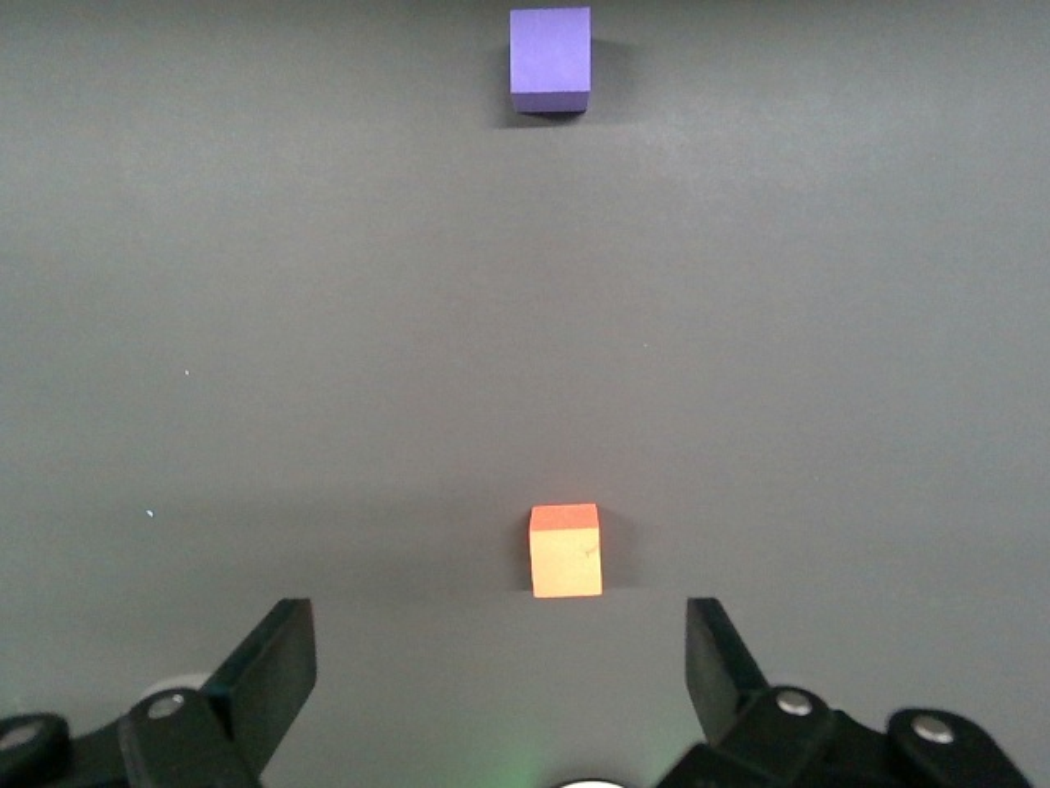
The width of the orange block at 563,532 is 6 centimetres.
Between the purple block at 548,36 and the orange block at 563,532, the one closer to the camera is the purple block.
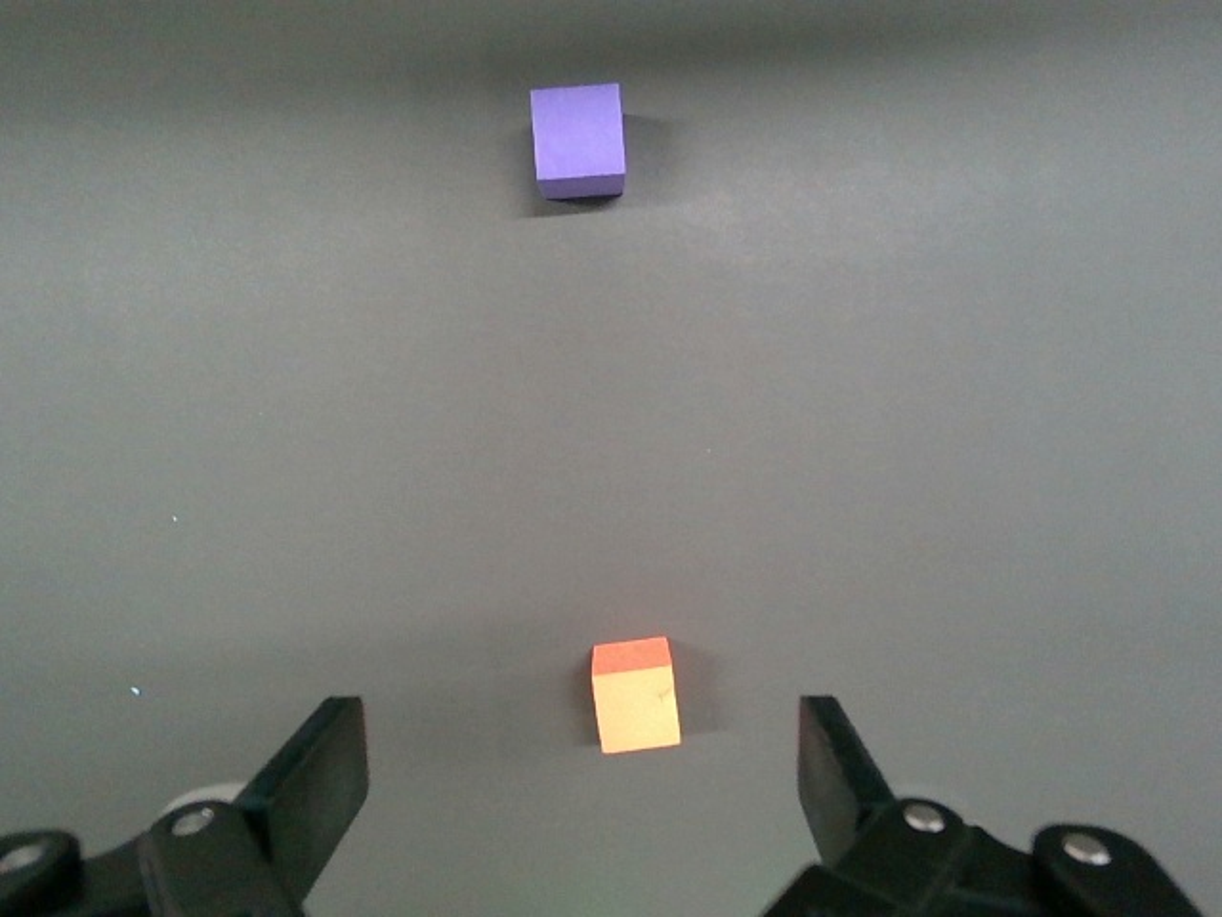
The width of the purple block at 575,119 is 6 centimetres.
